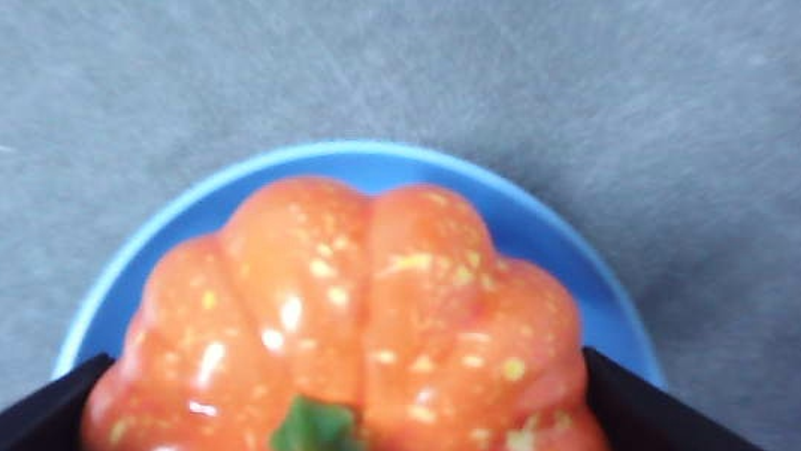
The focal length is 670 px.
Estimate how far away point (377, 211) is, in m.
0.10
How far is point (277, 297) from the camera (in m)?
0.09
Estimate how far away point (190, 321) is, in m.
0.09
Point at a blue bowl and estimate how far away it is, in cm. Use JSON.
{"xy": [528, 229], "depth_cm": 15.5}
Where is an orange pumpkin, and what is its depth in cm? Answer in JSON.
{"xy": [368, 321], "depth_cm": 9.0}
